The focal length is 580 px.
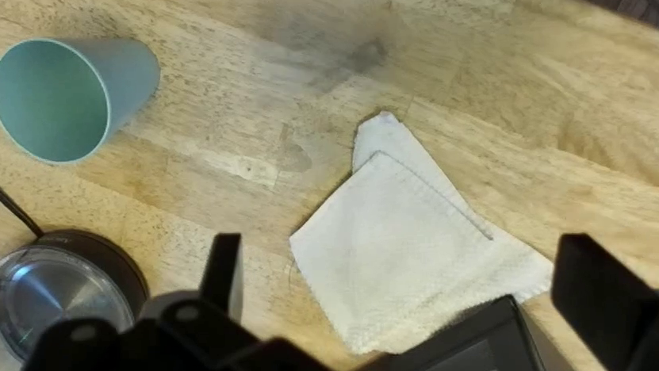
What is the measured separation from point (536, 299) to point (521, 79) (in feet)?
0.666

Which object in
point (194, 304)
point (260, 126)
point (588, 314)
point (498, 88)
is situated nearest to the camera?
point (194, 304)

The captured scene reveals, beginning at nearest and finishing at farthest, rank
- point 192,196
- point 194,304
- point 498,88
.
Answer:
point 194,304, point 498,88, point 192,196

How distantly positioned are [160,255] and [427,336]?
0.271 metres

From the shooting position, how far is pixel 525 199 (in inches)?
19.95

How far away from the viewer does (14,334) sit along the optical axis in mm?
560

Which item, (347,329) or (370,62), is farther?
(347,329)

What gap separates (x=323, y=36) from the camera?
47.6 centimetres

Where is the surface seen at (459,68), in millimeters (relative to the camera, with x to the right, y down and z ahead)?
(103, -94, 472)

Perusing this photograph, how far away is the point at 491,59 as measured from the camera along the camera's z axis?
466 millimetres

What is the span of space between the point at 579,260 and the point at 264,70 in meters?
0.380

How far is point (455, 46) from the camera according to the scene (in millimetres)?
466

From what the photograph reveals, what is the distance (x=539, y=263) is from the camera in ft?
1.698

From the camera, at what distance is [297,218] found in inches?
21.31

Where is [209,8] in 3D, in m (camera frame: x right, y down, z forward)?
(-0.100, -0.148, 0.479)

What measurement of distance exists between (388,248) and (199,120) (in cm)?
20.5

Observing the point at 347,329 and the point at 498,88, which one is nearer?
the point at 498,88

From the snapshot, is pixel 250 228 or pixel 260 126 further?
pixel 250 228

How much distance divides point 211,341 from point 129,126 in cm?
46.2

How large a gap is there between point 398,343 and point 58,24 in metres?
0.427

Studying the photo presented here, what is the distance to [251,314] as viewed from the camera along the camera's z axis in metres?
0.590

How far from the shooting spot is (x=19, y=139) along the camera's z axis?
406 millimetres

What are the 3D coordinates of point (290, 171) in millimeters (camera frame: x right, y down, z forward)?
(-36, -13, 525)
